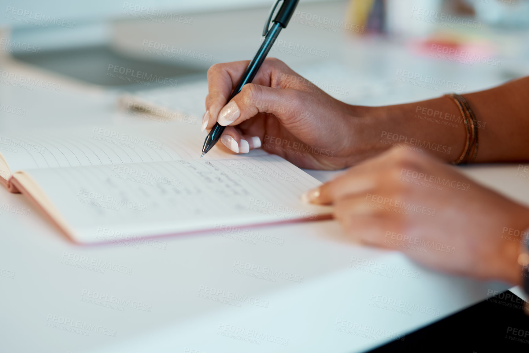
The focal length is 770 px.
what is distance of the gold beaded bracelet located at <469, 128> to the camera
63.2 centimeters.

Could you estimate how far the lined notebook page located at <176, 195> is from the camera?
49.1 centimeters.

